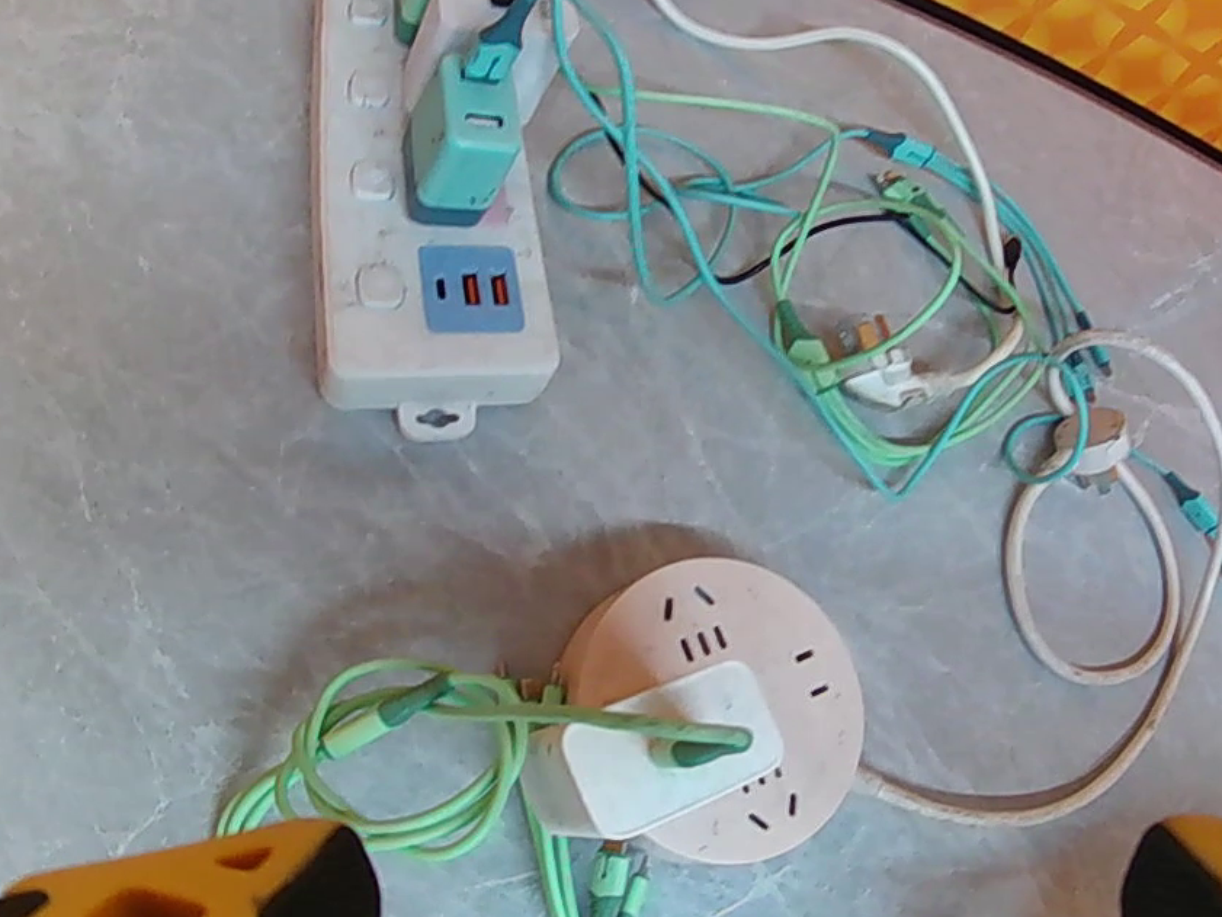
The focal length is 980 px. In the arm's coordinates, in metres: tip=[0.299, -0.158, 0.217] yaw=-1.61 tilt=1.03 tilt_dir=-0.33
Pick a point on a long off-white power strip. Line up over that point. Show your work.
Long off-white power strip: pixel (433, 324)
Spot straight below the gripper: (368, 832)
Offset right in the picture ≈ 0.000 m
Offset up in the picture ≈ 0.157 m
Picture right, in the arm's axes = (cos(yaw), sin(yaw)) = (cos(-1.61), sin(-1.61)) = (-0.039, -0.999)
Picture up, in the arm's axes = (-sin(yaw), cos(yaw)) = (0.999, -0.039)
Move = offset right × picture right + offset up × picture up = 0.000 × (-0.039, -0.999) + 0.157 × (0.999, -0.039) = (0.157, -0.006) m
Target = tip + move = (0.299, -0.158) + (0.157, -0.006) = (0.456, -0.164) m
Length of the move = √(0.157² + (-0.006)²) = 0.157 m
Already lined up (within 0.02 m)? 0.157 ≥ 0.02, so no
